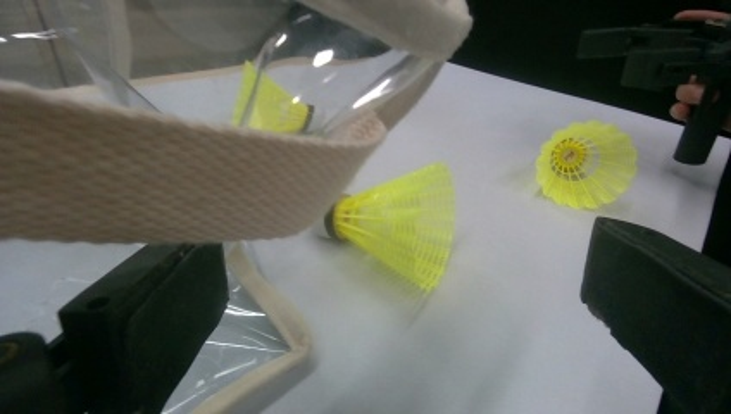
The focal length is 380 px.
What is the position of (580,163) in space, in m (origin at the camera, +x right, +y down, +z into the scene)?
(0.176, -0.037, 0.306)

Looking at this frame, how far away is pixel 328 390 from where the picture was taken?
0.15 metres

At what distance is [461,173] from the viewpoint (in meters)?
0.31

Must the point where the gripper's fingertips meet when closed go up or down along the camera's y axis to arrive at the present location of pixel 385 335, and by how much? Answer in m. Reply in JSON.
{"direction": "down", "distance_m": 0.051}

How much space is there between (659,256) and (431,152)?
10.61 inches

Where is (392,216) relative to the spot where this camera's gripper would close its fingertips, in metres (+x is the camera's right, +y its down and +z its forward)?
(0.004, -0.003, 0.075)

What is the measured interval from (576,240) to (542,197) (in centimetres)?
5.0

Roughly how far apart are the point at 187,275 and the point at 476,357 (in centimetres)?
13.8

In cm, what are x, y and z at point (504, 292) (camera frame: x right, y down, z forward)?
(7.5, 4.6, 20.2)

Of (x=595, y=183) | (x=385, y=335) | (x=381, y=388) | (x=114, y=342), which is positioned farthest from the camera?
(x=595, y=183)

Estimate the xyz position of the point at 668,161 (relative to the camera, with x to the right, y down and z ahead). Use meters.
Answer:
(0.301, -0.046, 0.369)

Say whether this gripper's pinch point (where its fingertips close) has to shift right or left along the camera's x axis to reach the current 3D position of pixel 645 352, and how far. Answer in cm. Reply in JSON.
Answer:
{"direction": "right", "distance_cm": 4.4}

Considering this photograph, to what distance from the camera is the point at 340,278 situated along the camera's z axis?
19.8cm

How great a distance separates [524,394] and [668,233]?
7.64 inches

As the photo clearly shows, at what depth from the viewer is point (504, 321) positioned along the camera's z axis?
7.27 inches

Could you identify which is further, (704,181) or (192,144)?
(704,181)

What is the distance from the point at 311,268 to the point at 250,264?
0.110 ft

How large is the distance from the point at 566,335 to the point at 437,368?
7.1 centimetres

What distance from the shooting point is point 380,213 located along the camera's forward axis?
193mm

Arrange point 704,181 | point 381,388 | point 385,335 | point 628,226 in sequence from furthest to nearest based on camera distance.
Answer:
point 704,181
point 385,335
point 381,388
point 628,226

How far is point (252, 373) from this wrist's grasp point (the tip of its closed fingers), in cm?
8.0

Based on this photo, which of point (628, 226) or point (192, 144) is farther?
point (628, 226)

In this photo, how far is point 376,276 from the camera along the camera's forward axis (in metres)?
0.20

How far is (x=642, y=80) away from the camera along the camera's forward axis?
0.851ft

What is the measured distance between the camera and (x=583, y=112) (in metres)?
0.46

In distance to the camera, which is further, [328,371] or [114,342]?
[328,371]

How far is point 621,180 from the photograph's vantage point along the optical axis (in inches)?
10.76
